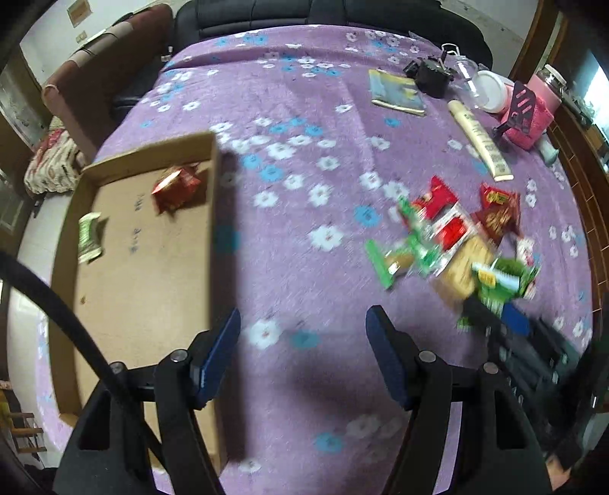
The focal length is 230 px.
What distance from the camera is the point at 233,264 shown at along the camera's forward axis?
7.38 inches

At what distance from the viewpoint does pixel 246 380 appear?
0.510ft

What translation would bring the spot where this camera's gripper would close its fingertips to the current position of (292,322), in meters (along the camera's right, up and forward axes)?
(-0.007, -0.019, 0.041)

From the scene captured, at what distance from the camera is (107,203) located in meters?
0.206

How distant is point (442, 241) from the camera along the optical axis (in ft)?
0.598

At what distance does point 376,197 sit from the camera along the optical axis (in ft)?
0.679

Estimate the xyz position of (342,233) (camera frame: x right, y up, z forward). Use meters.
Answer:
(0.034, 0.015, 0.196)

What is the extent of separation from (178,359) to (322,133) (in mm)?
247

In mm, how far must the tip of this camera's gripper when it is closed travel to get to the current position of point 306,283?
53

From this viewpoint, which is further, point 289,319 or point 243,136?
point 243,136

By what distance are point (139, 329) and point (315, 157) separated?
0.761 feet

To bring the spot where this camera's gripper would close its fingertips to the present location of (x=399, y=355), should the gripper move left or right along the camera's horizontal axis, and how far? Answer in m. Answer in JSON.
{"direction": "right", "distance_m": 0.036}

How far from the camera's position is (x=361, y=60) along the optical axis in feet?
0.996

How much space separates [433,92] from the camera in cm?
27.4

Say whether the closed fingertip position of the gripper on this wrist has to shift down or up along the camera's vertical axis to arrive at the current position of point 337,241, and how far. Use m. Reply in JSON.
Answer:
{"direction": "up", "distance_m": 0.043}

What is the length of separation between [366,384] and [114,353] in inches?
8.89

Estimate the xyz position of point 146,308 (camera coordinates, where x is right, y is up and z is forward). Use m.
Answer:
(-0.136, -0.050, 0.168)

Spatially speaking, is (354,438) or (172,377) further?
(354,438)

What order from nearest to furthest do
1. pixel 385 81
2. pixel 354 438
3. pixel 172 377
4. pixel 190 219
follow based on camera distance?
1. pixel 172 377
2. pixel 354 438
3. pixel 190 219
4. pixel 385 81

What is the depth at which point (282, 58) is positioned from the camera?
31.2cm

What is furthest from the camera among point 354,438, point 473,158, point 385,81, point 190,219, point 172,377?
point 385,81

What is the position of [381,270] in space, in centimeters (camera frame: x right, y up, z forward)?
(6.0, -1.5, 17.0)

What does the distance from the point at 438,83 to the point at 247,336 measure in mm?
433

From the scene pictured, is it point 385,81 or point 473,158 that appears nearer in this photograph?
point 473,158

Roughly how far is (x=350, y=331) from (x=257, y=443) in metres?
0.120

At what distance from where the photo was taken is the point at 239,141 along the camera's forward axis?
0.226 metres

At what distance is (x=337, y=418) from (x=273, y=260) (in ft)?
0.451
